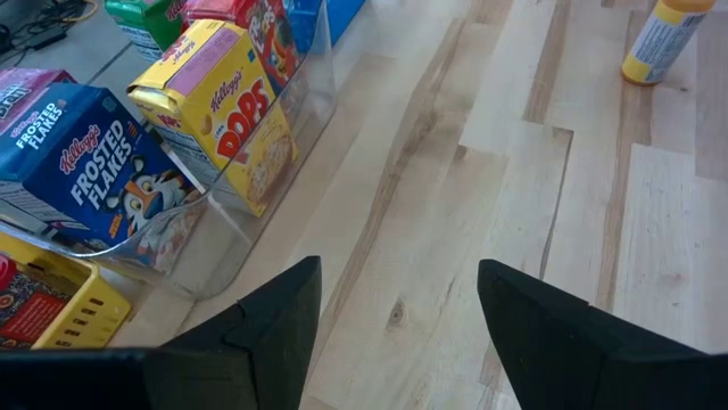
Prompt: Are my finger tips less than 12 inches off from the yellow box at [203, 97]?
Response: yes

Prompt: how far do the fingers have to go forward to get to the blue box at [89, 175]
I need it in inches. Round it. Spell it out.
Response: four inches

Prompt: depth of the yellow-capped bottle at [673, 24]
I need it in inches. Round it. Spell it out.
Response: eleven inches

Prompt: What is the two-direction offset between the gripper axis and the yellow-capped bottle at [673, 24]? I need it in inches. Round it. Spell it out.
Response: nine inches right, four inches up

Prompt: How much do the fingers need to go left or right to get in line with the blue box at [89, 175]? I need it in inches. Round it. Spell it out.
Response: seven inches left

